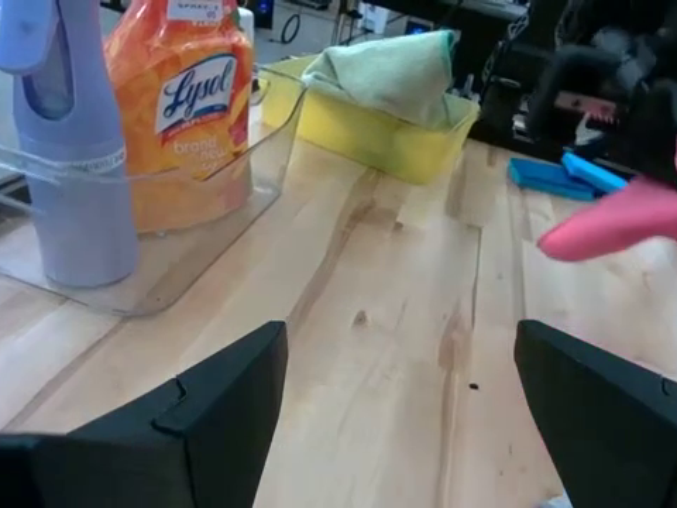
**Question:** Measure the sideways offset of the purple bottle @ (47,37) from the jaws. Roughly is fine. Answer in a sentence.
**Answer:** Seen from the wrist camera, the purple bottle is offset from the fingertips by 0.15 m left.

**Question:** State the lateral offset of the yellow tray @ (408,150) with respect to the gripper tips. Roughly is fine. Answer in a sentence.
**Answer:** I need to move sideways to line up with the yellow tray, and the move is 0.04 m right.

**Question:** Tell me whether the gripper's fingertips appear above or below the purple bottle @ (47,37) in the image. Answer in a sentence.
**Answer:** The gripper's fingertips appear below the purple bottle @ (47,37) in the image.

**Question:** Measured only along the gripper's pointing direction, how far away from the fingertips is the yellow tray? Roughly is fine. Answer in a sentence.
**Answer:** Along where the gripper points, the separation between its tips and the yellow tray is 0.43 m.

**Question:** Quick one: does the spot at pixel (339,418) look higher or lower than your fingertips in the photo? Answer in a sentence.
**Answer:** The spot at pixel (339,418) is lower in the photo.

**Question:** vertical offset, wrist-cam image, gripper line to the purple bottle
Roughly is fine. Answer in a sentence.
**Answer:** Viewed through the wrist-mounted camera, the purple bottle is displaced vertically from the gripper's boresight by 0.08 m up.

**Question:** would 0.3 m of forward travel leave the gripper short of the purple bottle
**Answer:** no

